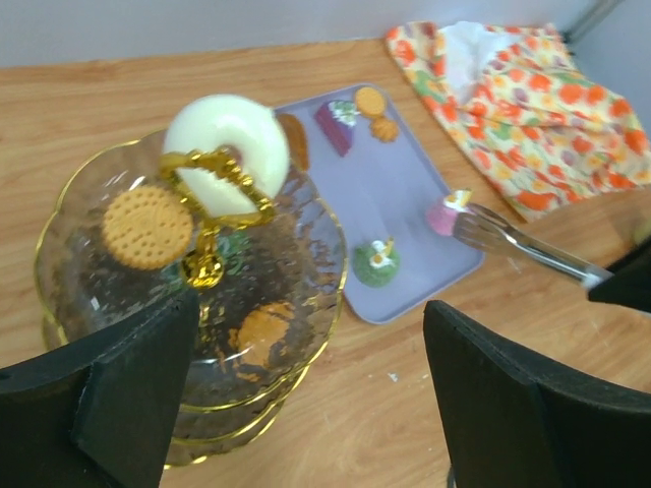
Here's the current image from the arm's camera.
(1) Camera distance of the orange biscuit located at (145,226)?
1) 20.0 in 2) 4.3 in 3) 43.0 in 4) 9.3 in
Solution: 4) 9.3 in
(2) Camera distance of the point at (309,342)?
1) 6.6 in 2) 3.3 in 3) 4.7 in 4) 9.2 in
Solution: 4) 9.2 in
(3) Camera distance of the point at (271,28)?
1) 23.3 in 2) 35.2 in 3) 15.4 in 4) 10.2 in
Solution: 1) 23.3 in
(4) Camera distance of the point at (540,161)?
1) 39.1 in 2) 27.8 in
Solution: 2) 27.8 in
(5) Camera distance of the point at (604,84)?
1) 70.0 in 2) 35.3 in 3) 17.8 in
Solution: 2) 35.3 in
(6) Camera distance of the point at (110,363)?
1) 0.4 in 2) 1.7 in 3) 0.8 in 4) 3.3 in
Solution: 4) 3.3 in
